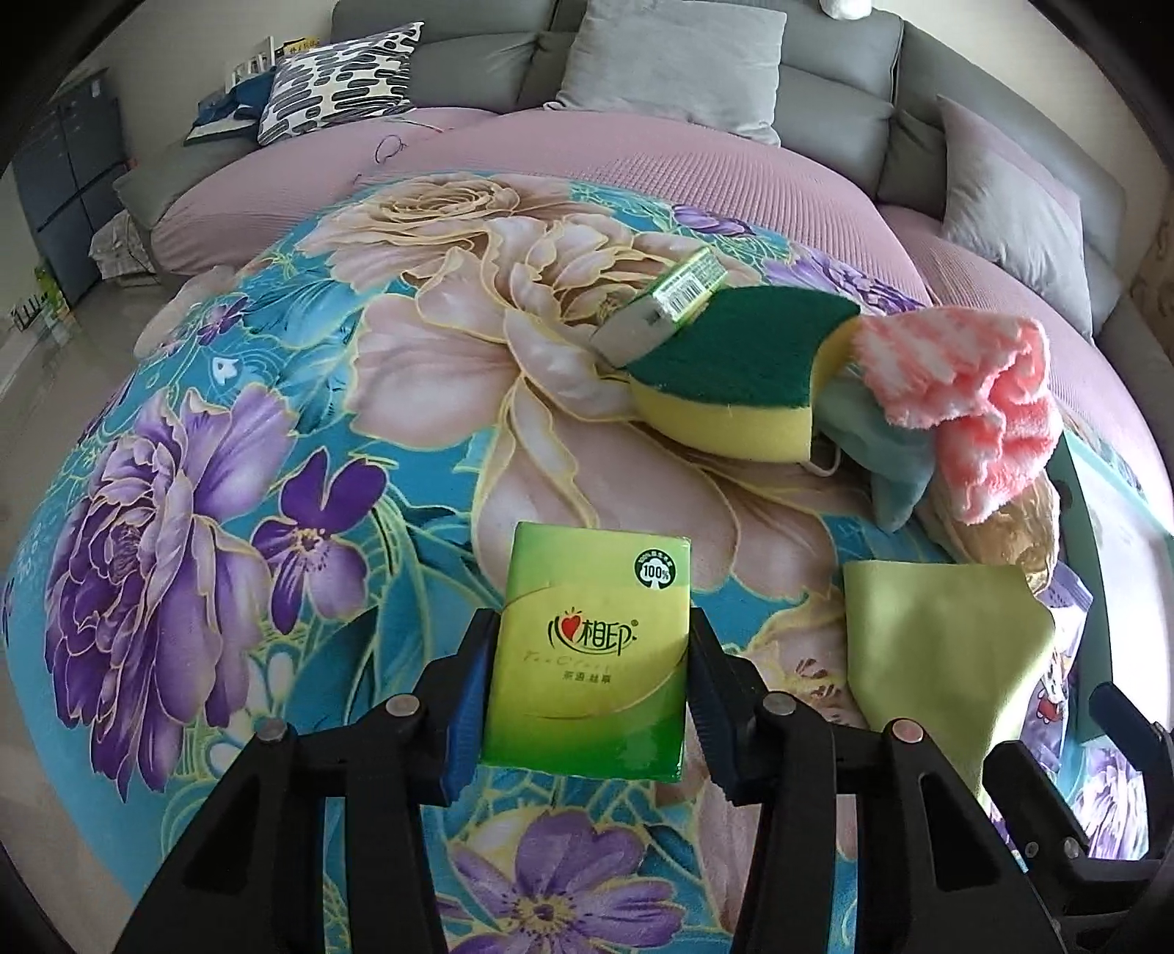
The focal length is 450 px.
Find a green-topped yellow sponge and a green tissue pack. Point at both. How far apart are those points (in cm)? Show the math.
Green-topped yellow sponge: pixel (735, 382), depth ≈ 14.6 cm
Green tissue pack: pixel (593, 641), depth ≈ 10.2 cm
Offset across the image ≈ 9.0 cm
Depth offset = 14.6 − 10.2 = 4.4 cm
Total distance = √(offset across the image² + depth offset²) = √(9.0² + 4.4²) = 10.0 cm
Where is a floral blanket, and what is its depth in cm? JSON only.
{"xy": [283, 521], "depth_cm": 15.4}
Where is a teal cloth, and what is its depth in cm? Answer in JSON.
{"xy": [899, 455], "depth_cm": 13.8}
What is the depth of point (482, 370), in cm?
19.8
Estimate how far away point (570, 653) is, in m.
0.100
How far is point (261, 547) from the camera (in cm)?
14.7
